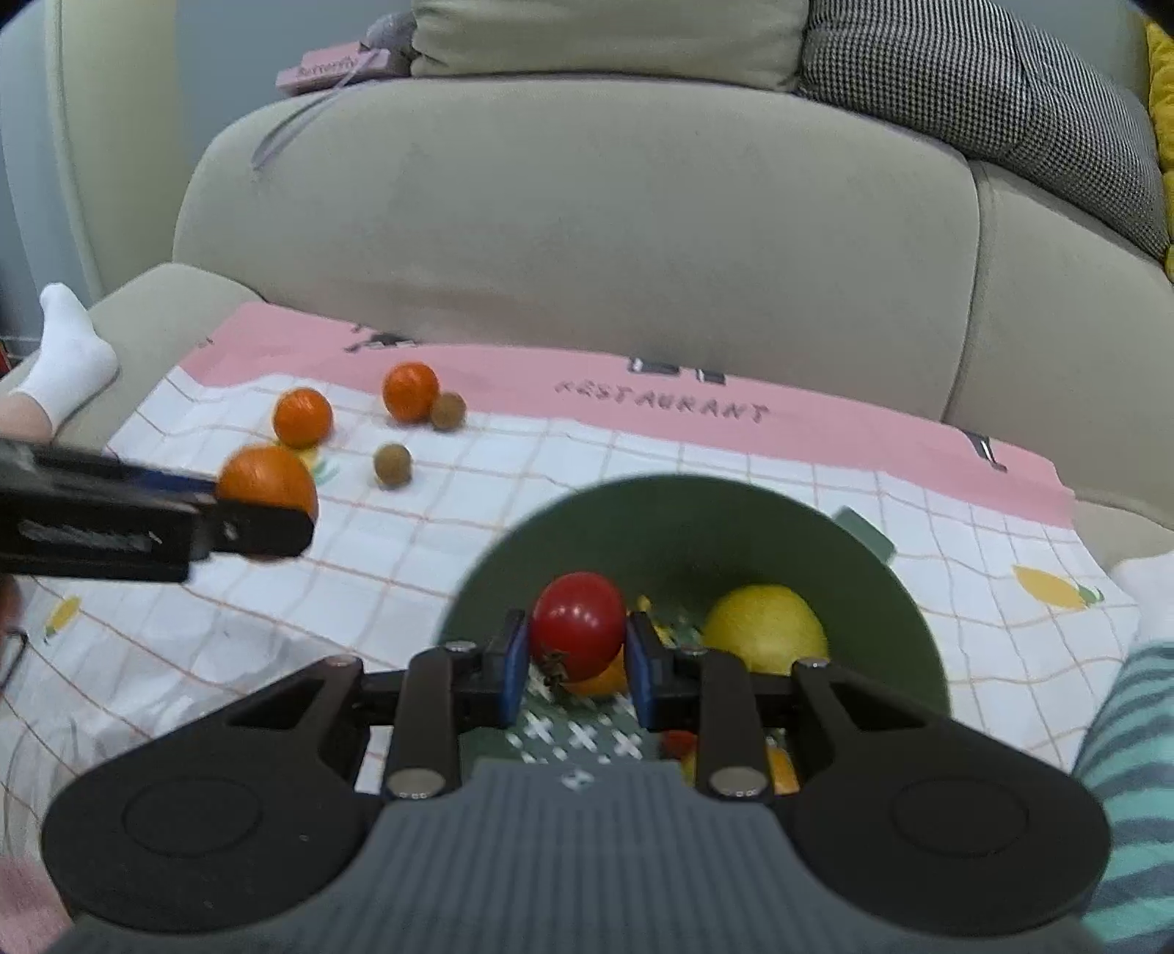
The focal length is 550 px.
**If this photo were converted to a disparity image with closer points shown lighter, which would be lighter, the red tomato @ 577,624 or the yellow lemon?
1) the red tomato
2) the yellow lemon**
1

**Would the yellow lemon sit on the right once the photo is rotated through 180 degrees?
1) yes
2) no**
2

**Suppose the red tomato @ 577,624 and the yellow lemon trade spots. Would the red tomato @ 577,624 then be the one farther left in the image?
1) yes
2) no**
2

